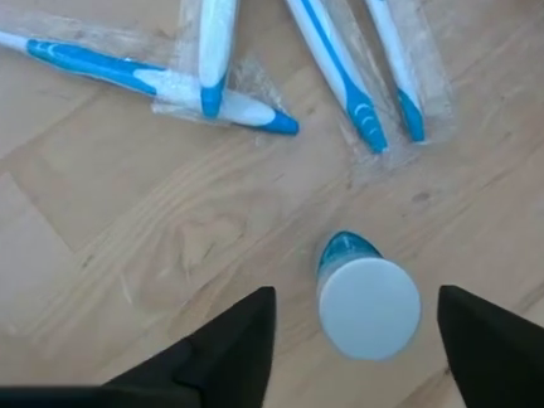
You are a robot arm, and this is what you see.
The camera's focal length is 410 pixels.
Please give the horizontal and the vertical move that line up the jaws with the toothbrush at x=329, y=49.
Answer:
Left: 0.005 m / up: 0.068 m
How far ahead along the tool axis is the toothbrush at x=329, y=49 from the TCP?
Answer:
0.095 m
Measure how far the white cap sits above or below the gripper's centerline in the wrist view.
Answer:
Up: 0.007 m
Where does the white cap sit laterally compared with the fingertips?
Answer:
Right: 0.002 m
